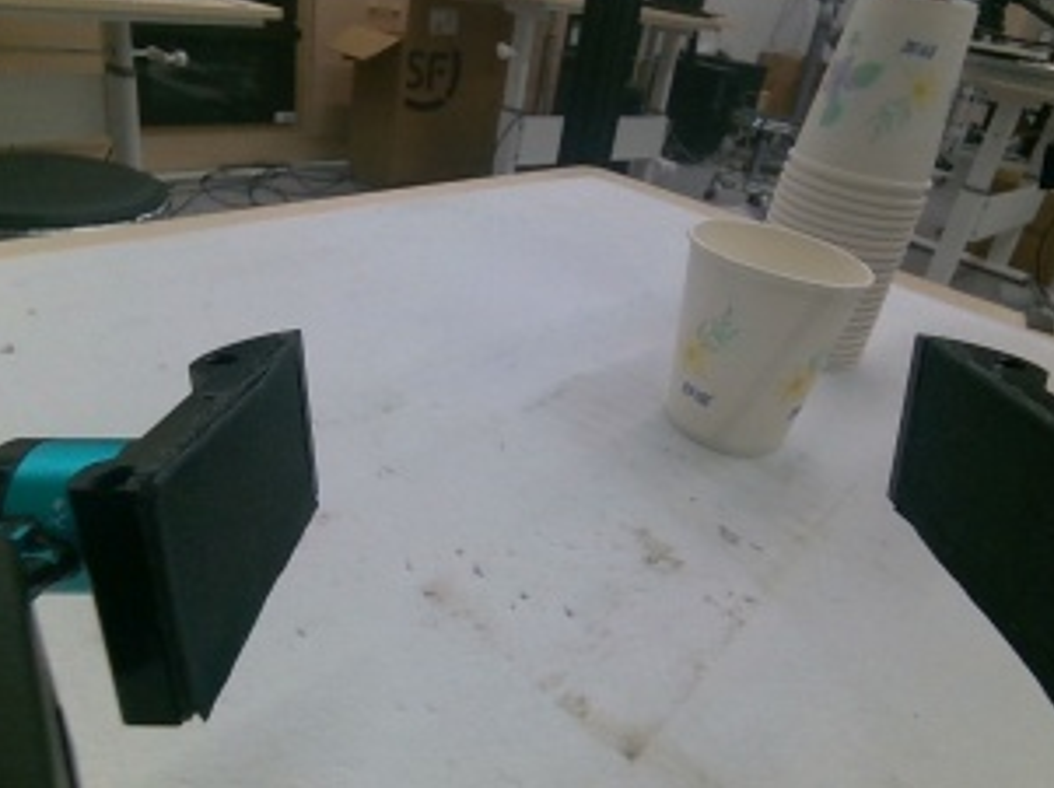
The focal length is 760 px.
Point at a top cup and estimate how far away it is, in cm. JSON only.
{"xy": [877, 113], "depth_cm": 35.2}
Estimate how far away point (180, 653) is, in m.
0.066
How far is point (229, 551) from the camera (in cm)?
7.6
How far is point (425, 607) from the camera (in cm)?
21.5
